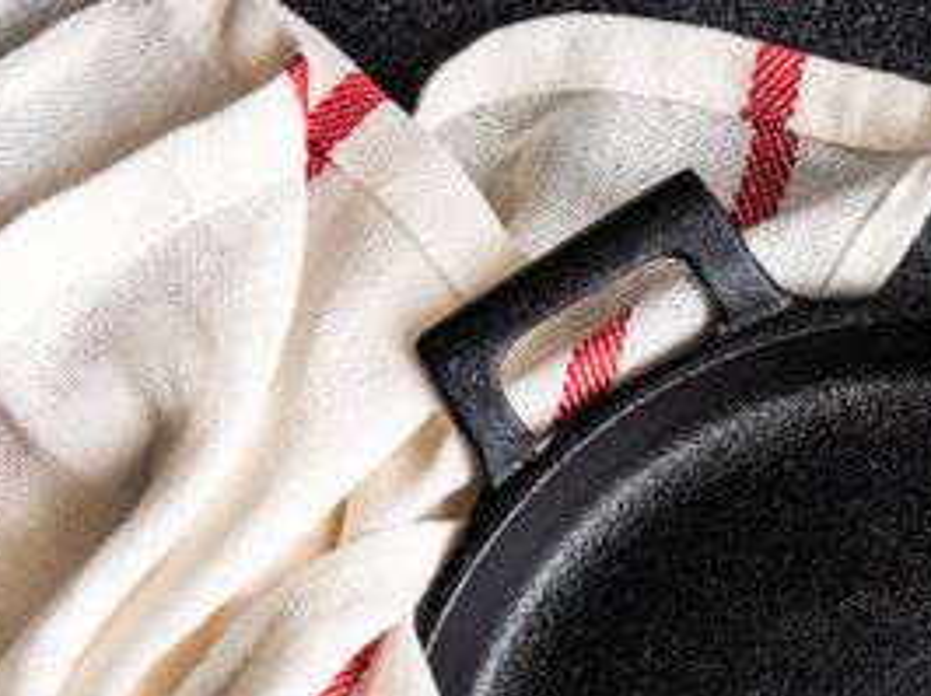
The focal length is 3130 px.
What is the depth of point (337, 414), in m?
0.714
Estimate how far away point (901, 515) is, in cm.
76.7
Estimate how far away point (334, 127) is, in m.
0.730
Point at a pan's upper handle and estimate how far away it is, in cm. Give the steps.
Pixel: (572, 285)
Edges: (442, 393), (726, 218)
Size in pixels = √((726 − 442)² + (393 − 218)²) = 334 px
Actual size ≈ 7.4 cm
Distance from the camera = focal length × actual size ÷ size in pixels = 3130 × 7.4 ÷ 334 = 69.3 cm
